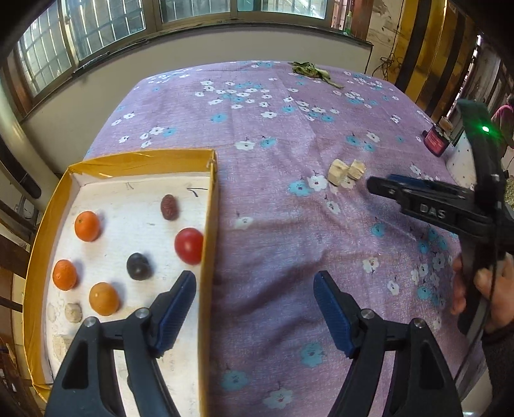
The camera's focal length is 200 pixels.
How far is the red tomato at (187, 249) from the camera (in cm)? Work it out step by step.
True span ≈ 3.2 cm
Edges: (187, 264), (189, 227)
Apparent span = √((189 − 187)² + (264 − 227)²) = 37 px
Distance from the camera = focal length × true span / apparent span = 200 × 3.2 / 37 = 17.3 cm
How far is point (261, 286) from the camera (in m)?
0.167
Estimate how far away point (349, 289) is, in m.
0.165
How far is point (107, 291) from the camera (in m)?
0.133
